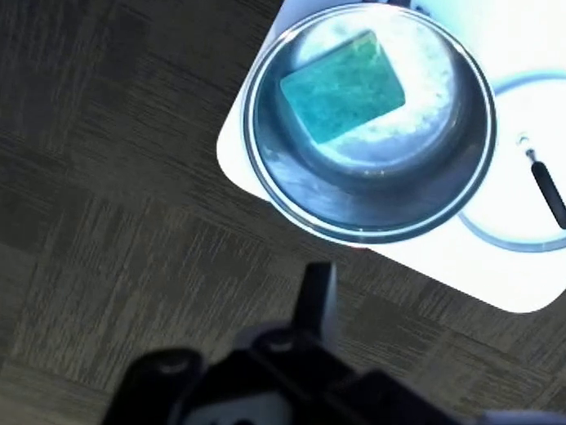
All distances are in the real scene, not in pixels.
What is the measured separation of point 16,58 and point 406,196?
940 millimetres

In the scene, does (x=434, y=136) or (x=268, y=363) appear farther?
(x=434, y=136)

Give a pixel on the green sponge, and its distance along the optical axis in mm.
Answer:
(345, 87), 477 mm

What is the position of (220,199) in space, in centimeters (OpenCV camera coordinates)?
(-12.5, -2.6, 127.7)

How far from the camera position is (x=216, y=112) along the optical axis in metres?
1.181

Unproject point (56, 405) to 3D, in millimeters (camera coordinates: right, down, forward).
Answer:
(-565, 493, 1643)

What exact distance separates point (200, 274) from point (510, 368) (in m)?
0.780

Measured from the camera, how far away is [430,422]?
8.4cm

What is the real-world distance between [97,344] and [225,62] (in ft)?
2.550

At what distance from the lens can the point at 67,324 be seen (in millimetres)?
1493

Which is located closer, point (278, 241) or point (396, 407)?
point (396, 407)

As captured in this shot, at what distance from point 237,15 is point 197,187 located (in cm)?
36.0

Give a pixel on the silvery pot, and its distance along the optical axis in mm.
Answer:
(378, 206), 485 mm

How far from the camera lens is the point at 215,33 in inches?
43.57

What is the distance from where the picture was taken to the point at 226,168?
1.801 feet

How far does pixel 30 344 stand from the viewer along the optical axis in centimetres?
154.2

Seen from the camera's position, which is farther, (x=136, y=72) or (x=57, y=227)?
(x=57, y=227)

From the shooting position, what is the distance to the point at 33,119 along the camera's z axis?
1.237 meters

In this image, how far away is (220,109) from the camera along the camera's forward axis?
1.176 m
